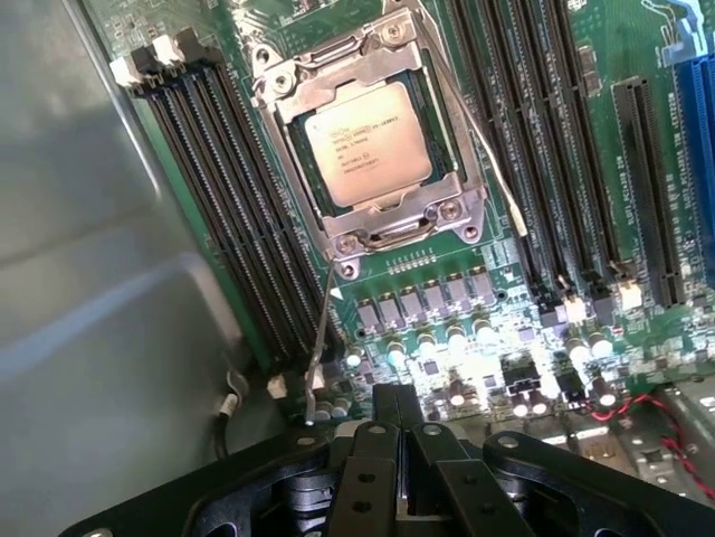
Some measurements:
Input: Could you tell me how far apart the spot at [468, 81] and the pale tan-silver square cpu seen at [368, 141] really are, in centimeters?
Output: 4.3 cm.
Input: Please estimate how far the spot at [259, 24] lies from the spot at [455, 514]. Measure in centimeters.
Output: 17.5 cm.
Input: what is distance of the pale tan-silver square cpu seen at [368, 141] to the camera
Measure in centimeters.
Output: 17.0 cm.
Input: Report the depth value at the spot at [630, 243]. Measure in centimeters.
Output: 17.6 cm.
